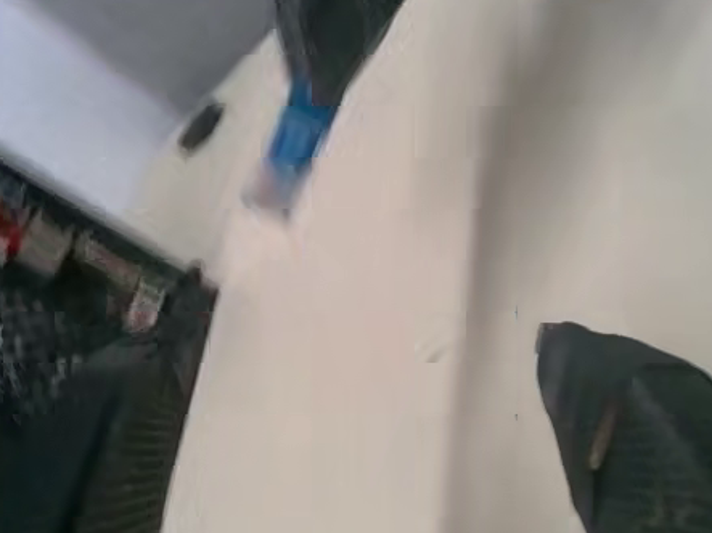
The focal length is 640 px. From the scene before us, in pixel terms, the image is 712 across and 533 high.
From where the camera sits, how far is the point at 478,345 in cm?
18.7

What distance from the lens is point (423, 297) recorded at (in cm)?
21.9

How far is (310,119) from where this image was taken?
0.441 ft

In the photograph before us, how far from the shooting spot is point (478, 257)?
209 mm

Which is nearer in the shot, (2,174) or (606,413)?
(606,413)

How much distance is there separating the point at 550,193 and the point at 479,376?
0.063 m

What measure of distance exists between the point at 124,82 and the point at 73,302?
0.570 metres

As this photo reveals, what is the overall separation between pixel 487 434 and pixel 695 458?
10.6 centimetres

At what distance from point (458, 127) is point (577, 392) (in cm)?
18.8

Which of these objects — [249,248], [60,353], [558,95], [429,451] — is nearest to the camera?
[429,451]

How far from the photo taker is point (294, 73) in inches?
5.34

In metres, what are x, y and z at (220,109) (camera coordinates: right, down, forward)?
(-0.133, -0.154, 0.620)

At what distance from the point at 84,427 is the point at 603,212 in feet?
0.509

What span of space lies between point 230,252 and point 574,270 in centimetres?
25.5

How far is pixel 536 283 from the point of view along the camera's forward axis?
18.5cm

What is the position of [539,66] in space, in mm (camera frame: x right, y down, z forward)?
(68, -75, 243)

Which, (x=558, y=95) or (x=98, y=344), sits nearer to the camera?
(x=558, y=95)

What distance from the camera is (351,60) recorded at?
131mm

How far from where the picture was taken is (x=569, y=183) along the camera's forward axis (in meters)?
0.197

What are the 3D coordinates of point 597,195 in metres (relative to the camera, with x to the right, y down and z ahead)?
(0.069, -0.020, 0.186)

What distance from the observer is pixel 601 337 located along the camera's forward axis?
91 millimetres

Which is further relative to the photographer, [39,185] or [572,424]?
[39,185]

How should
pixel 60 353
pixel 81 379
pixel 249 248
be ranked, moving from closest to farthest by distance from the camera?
pixel 81 379, pixel 60 353, pixel 249 248
